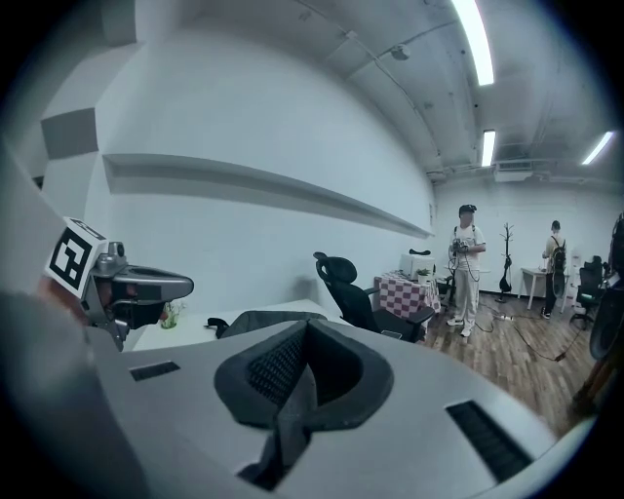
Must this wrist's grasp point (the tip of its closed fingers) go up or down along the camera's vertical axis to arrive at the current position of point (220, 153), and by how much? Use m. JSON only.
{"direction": "up", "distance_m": 0.512}

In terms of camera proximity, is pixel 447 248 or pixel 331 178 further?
pixel 447 248

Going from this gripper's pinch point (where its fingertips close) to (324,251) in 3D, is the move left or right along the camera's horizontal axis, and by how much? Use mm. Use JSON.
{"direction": "right", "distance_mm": 114}

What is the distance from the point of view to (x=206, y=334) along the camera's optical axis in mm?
423

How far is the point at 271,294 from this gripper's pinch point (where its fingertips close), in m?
0.902

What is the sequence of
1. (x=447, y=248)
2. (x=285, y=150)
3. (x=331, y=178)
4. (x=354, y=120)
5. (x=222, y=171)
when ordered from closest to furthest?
(x=222, y=171)
(x=285, y=150)
(x=331, y=178)
(x=354, y=120)
(x=447, y=248)

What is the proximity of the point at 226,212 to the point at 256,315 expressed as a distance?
584mm

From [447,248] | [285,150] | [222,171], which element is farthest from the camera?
[447,248]

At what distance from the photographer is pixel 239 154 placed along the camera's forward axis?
0.638 metres

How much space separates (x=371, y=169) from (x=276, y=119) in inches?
40.89

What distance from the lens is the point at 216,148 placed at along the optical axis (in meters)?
0.569

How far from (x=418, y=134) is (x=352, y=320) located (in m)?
3.227

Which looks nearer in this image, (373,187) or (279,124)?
(279,124)

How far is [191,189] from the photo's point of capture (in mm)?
628

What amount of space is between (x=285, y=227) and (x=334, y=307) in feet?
2.809

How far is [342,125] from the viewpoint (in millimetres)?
1089

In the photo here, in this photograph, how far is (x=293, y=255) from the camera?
1.021m

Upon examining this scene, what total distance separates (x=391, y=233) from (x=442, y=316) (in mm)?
1504

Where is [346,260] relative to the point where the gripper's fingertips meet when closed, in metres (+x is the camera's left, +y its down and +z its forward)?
(-0.182, 0.014, 0.604)

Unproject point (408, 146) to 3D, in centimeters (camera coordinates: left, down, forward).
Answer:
(-185.6, -192.4, 219.1)

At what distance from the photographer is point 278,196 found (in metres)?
0.933

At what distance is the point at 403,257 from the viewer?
176.0cm

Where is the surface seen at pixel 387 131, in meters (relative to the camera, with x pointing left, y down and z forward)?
(-1.104, -1.676, 1.656)

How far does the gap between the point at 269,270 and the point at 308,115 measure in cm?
115.4

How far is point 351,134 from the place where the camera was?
3.795 feet

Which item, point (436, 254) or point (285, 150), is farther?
point (436, 254)

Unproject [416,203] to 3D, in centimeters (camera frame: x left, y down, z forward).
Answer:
(-190.5, -79.2, 226.3)
